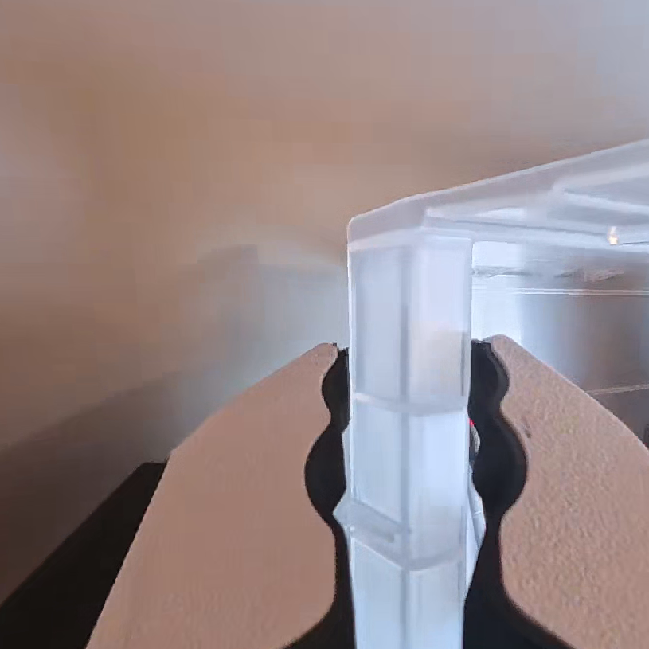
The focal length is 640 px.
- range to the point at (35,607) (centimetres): 7.5
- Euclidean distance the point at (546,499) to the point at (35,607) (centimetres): 6.4
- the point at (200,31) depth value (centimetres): 15.4
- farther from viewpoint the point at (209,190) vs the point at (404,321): point at (209,190)
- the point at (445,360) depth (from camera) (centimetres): 12.4
